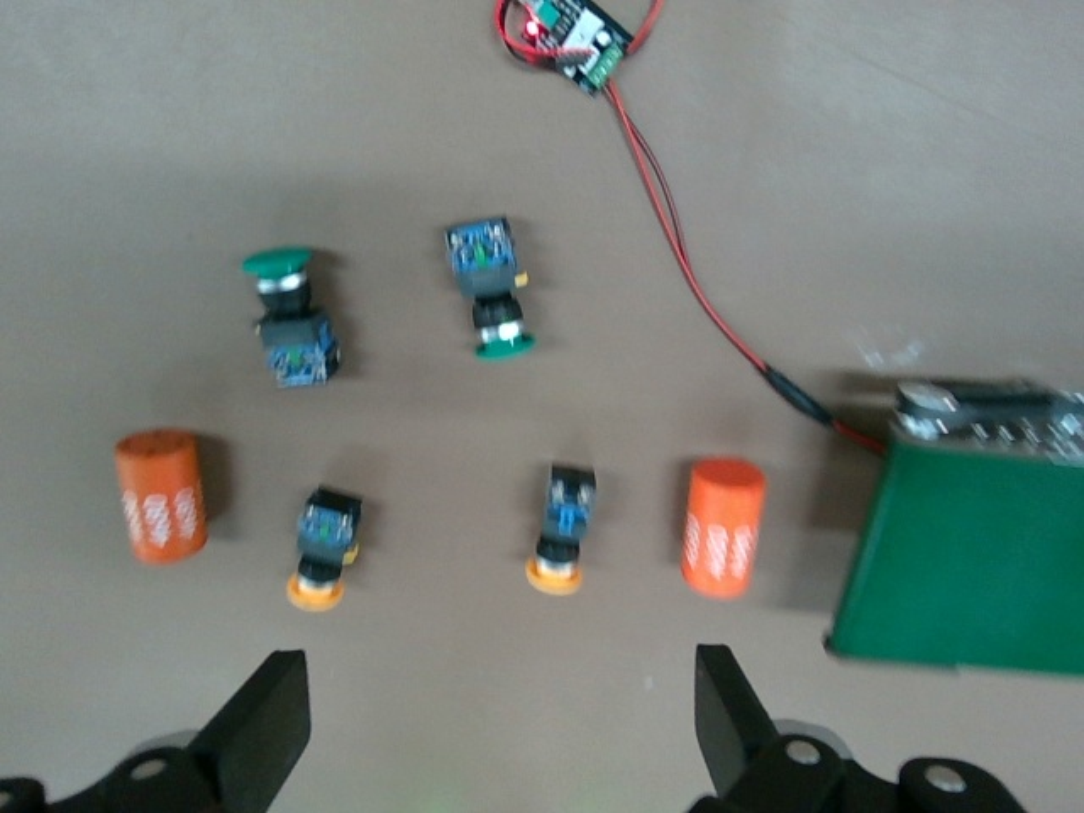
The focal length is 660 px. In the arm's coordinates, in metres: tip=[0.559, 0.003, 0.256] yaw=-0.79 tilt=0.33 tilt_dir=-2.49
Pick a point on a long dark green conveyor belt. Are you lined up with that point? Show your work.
Long dark green conveyor belt: pixel (973, 558)
Where the gripper would land: (548, 340)
Offset right in the picture ≈ 0.252 m
Offset up in the picture ≈ -0.113 m
Picture right, in the arm's axes = (cos(yaw), sin(yaw)) = (cos(-0.79), sin(-0.79)) = (0.704, -0.710)
Picture up, in the arm's axes = (-sin(yaw), cos(yaw)) = (0.710, 0.704)
Move = offset right × picture right + offset up × picture up = 0.252 × (0.704, -0.710) + (-0.113) × (0.710, 0.704) = (0.097, -0.258) m
Target = tip + move = (0.559, 0.003) + (0.097, -0.258) = (0.656, -0.255) m
Distance to move = √(0.097² + (-0.258)²) = 0.276 m
Lined up (within 0.02 m)? 0.276 ≥ 0.02, so no
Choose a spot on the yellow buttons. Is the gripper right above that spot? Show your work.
Yellow buttons: pixel (322, 544)
Where the gripper would land: (548, 340)
Offset right in the picture ≈ -0.153 m
Offset up in the picture ≈ -0.133 m
Picture right, in the arm's axes = (cos(yaw), sin(yaw)) = (cos(-0.79), sin(-0.79)) = (0.704, -0.710)
Picture up, in the arm's axes = (-sin(yaw), cos(yaw)) = (0.710, 0.704)
Move = offset right × picture right + offset up × picture up = -0.153 × (0.704, -0.710) + (-0.133) × (0.710, 0.704) = (-0.202, 0.015) m
Target = tip + move = (0.559, 0.003) + (-0.202, 0.015) = (0.357, 0.018) m
Distance to move = √((-0.202)² + 0.015²) = 0.203 m
Lined up (within 0.02 m)? 0.203 ≥ 0.02, so no
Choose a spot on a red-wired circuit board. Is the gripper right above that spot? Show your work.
Red-wired circuit board: pixel (578, 36)
Where the gripper would land: (548, 340)
Offset right in the picture ≈ 0.018 m
Offset up in the picture ≈ 0.166 m
Picture right, in the arm's axes = (cos(yaw), sin(yaw)) = (cos(-0.79), sin(-0.79)) = (0.704, -0.710)
Picture up, in the arm's axes = (-sin(yaw), cos(yaw)) = (0.710, 0.704)
Move = offset right × picture right + offset up × picture up = 0.018 × (0.704, -0.710) + 0.166 × (0.710, 0.704) = (0.131, 0.104) m
Target = tip + move = (0.559, 0.003) + (0.131, 0.104) = (0.690, 0.107) m
Distance to move = √(0.131² + 0.104²) = 0.167 m
Lined up (within 0.02 m)? 0.167 ≥ 0.02, so no
